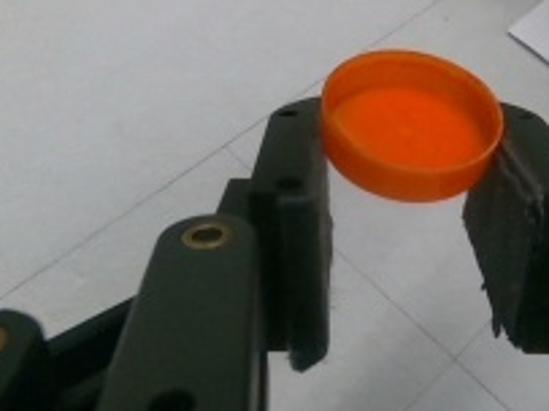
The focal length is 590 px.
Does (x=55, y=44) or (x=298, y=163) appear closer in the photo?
(x=298, y=163)

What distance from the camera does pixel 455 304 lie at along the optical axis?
0.486 feet

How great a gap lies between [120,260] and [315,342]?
0.091 m

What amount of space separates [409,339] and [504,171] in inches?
2.62

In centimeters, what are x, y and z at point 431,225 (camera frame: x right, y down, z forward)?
(4.4, 0.6, 16.1)

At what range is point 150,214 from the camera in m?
0.172

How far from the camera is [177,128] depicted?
0.189 meters

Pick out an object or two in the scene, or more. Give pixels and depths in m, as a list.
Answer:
- orange cap [409,128]: 0.103 m

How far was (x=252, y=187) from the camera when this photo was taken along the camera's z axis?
83mm

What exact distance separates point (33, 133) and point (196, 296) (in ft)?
0.469

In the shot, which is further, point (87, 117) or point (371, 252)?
point (87, 117)

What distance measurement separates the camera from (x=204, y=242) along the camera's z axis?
81 mm

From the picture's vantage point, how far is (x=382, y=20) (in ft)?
0.683

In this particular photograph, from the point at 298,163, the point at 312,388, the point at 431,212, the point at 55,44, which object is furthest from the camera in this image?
the point at 55,44

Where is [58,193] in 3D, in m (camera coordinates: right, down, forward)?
(-0.061, -0.003, 0.179)

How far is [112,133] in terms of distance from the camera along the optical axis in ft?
0.622

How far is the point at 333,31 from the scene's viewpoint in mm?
207
